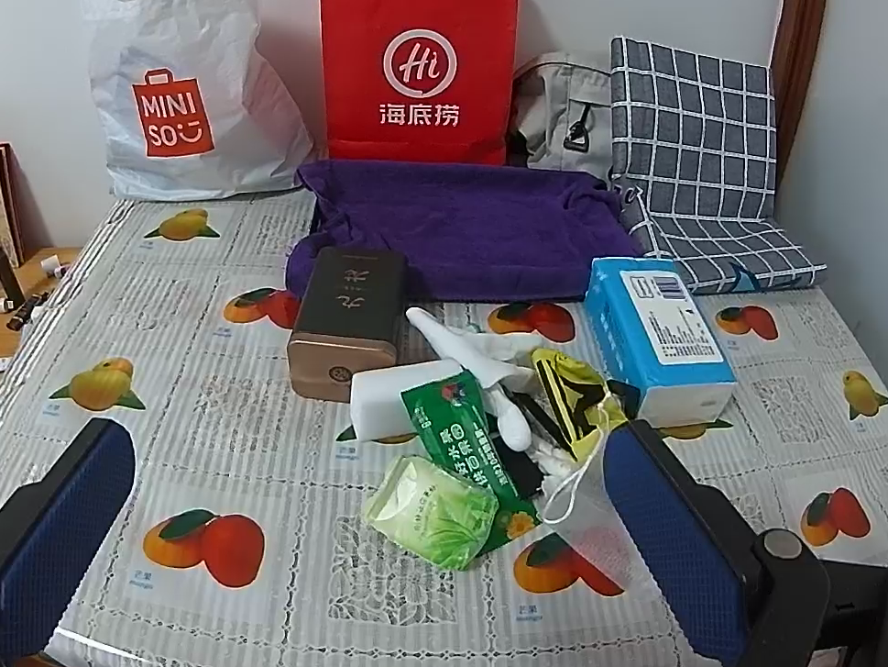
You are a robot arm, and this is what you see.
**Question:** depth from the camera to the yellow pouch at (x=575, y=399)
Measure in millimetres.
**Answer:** 402 millimetres

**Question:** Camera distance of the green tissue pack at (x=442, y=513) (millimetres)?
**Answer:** 324 millimetres

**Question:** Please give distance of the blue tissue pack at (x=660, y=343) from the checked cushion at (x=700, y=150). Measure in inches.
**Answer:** 13.6 inches

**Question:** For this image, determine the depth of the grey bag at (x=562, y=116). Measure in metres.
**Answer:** 0.676 metres

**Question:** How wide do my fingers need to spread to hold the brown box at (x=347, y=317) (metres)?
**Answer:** 0.079 metres

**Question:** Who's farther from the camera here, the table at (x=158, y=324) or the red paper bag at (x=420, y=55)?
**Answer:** The red paper bag

